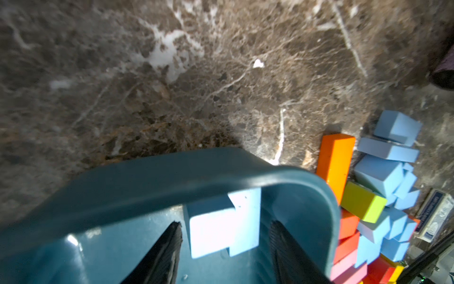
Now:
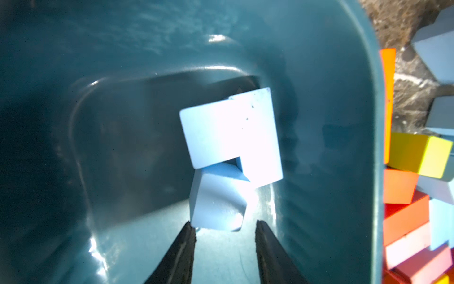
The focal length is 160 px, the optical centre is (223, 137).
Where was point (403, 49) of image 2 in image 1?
[361, 128]
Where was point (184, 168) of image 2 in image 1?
hidden
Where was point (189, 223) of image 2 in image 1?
on the gripper
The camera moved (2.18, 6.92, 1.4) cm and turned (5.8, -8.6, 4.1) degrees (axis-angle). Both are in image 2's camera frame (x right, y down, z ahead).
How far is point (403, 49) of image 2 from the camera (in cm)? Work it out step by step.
In image 1: (361, 128)
Lens distortion: small, but non-square pixels can throw off triangulation
Estimated depth ≈ 14.4 cm
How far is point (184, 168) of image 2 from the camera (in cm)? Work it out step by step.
In image 1: hidden, so can't triangulate
Estimated depth ≈ 11.1 cm
